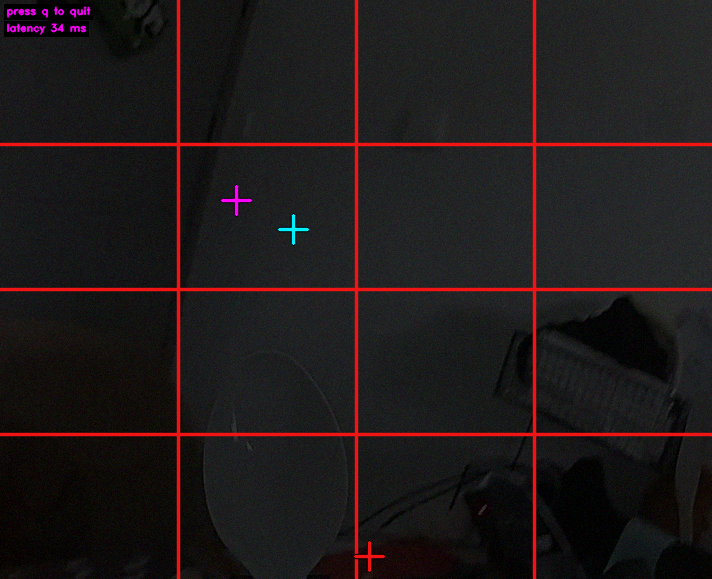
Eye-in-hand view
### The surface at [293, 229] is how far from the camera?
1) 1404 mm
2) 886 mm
1

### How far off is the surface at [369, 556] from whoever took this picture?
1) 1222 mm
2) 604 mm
2

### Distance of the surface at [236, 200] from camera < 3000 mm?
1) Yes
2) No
1

